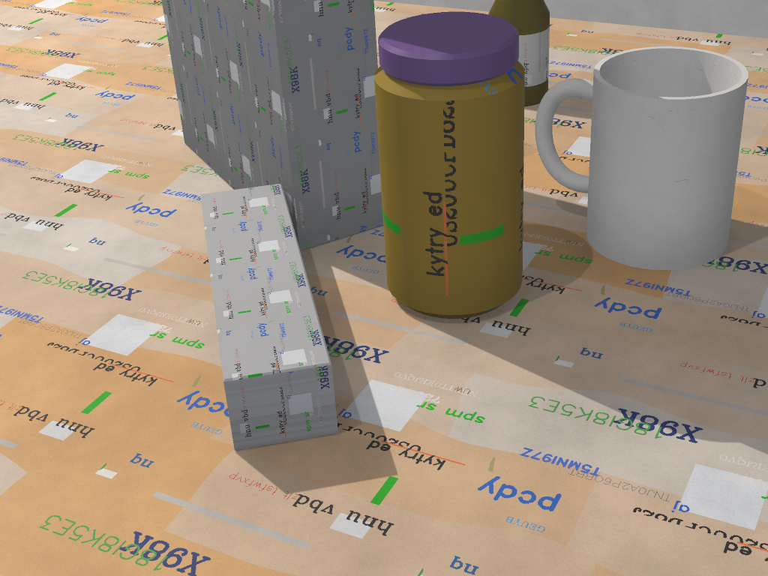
Question: Can you measure the jar at (451, 161) to the box at (266, 321)?
[A] 4.4 inches
[B] 6.4 inches
Answer: [A]

Question: What distance separates the point at (379, 23) from the mug at (655, 154)?
[A] 66.7 inches
[B] 18.8 inches
[C] 35.5 inches
[D] 10.0 inches
Answer: [B]

Question: The mug at (655, 154) is less than 15 inches from camera, true?
[A] Yes
[B] No
Answer: [B]

Question: Need depth of the point at (132, 460) from the camera.
[A] 53.2 inches
[B] 31.6 inches
[C] 18.8 inches
Answer: [C]

